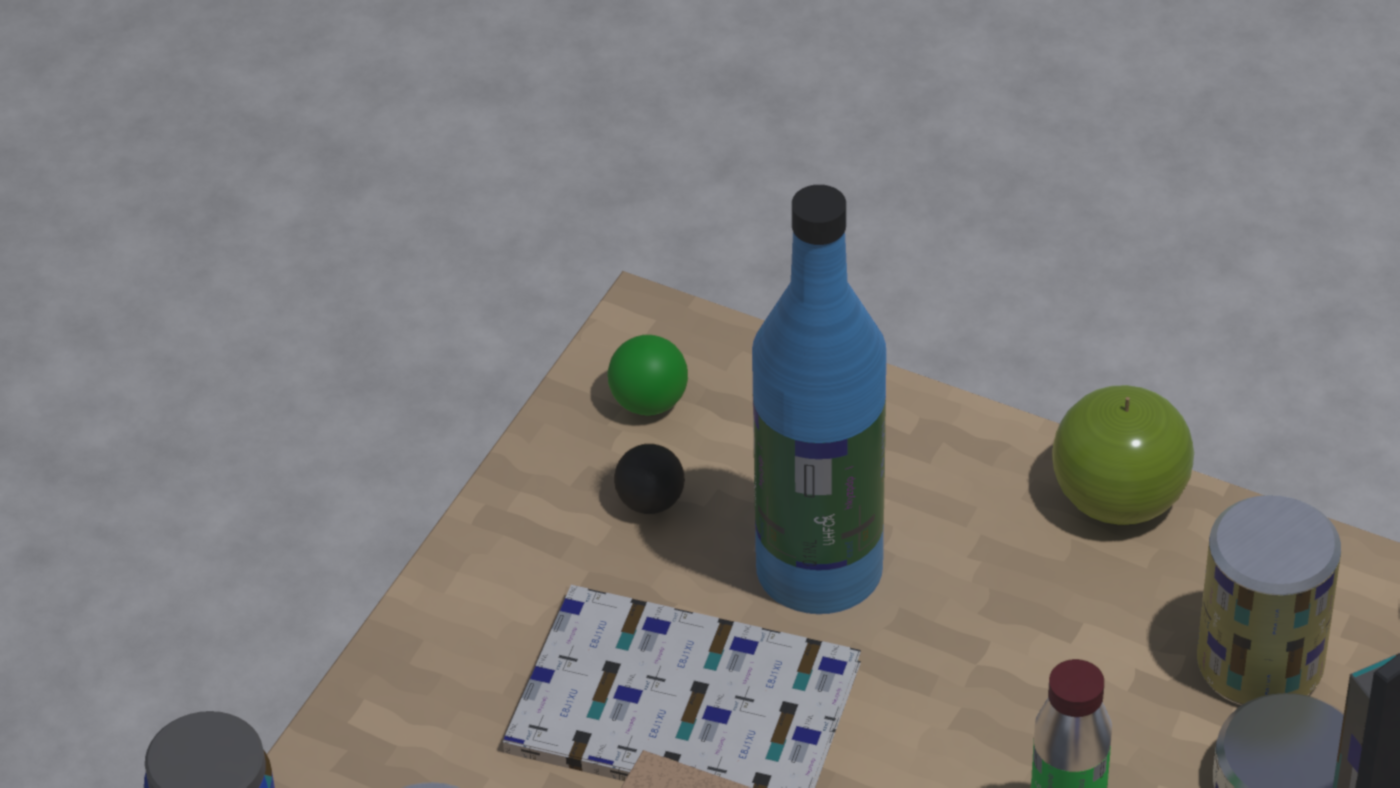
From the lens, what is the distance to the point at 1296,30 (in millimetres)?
3882

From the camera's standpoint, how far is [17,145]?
150.04 inches

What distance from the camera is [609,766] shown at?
226.8cm

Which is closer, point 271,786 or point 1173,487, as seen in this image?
point 271,786

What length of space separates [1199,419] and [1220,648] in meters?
1.272

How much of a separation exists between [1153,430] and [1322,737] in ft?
0.722

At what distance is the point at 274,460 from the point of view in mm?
3524

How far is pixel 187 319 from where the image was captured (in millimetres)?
3646

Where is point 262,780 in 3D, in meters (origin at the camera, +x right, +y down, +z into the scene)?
(-0.234, 0.207, 2.129)

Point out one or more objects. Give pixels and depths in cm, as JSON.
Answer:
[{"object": "ball", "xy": [647, 374], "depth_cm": 243.3}, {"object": "bottle", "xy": [819, 424], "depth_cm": 223.5}]

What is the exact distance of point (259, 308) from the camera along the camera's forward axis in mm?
3653

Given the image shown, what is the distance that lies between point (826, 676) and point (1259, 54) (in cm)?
169.4

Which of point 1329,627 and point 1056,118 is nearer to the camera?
point 1329,627

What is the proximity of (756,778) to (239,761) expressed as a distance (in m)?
0.310

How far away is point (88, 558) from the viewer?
345.0 centimetres

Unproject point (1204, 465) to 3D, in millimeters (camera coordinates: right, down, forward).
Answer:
(443, 63, 3494)

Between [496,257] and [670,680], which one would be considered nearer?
[670,680]

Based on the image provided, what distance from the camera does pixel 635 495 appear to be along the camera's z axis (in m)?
2.386
